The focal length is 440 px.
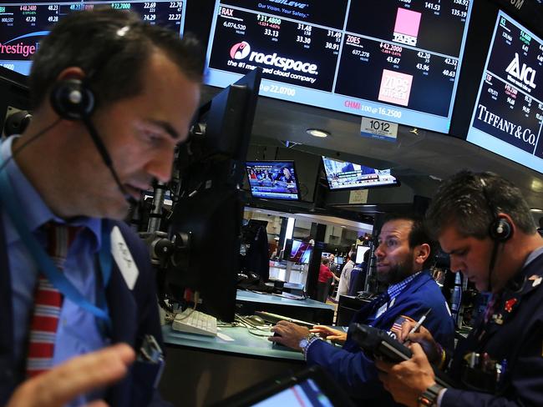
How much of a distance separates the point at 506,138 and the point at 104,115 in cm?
322

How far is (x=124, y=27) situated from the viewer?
0.81 meters

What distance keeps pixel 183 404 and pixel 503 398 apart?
1514 mm

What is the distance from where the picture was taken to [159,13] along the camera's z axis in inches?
107

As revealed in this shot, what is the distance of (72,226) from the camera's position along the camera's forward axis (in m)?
0.79

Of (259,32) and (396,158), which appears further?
(396,158)

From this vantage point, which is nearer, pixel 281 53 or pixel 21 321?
pixel 21 321

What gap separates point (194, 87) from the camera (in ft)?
2.91

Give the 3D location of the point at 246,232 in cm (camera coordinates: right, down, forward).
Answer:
(-36, 42, 645)

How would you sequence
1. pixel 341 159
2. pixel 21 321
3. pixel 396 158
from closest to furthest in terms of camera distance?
pixel 21 321 < pixel 396 158 < pixel 341 159

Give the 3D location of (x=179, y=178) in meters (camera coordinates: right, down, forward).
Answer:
(-0.42, -0.11, 2.02)

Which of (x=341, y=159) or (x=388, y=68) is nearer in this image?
(x=388, y=68)

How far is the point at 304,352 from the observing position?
7.11 feet

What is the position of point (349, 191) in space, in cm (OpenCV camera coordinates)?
(141, -22, 796)

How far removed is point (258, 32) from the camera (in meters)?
2.70

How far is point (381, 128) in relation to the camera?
9.29 feet

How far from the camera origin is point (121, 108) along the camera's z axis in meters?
0.78

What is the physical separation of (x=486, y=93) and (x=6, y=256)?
3.15 m

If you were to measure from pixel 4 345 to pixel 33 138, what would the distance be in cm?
35

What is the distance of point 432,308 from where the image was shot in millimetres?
2053

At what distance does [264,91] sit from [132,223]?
3.84 feet

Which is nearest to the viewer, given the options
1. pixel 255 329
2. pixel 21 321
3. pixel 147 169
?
pixel 21 321

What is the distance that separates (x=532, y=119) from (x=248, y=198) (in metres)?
5.92
